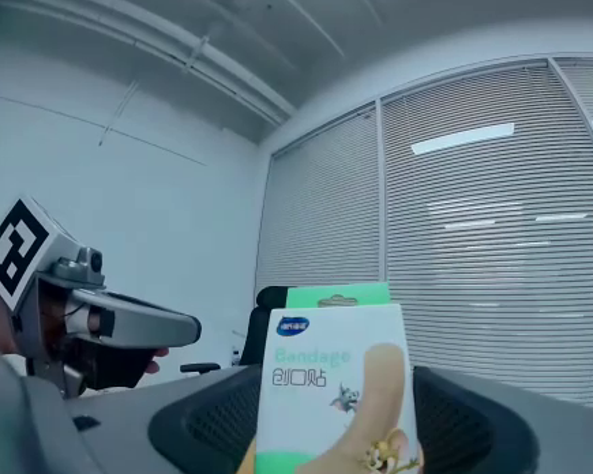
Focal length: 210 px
How far off is the point at (x=207, y=97) from whoever took this picture? Measure in feet. Tell me briefly. Roughly 6.3 feet.
How far does the point at (x=288, y=215) lie from the point of view of this shot? Measure in feet. Answer in a sentence. The depth is 5.2 feet.
Compute the depth of the point at (x=183, y=262) in camera coordinates. Measure in feet. Answer in a sentence. That's 5.3 feet.
What's the depth of the point at (x=173, y=202) in this frame? Measure in feet. Answer in a sentence. The depth is 5.3 feet.
what depth is the point at (x=363, y=143) at
Measure in feet. Tell me briefly. Roughly 4.1 feet from the viewpoint.
From the camera, how far is the point at (x=351, y=202)? Measure in feet. Tell me briefly. Somewhere near 3.9 feet.
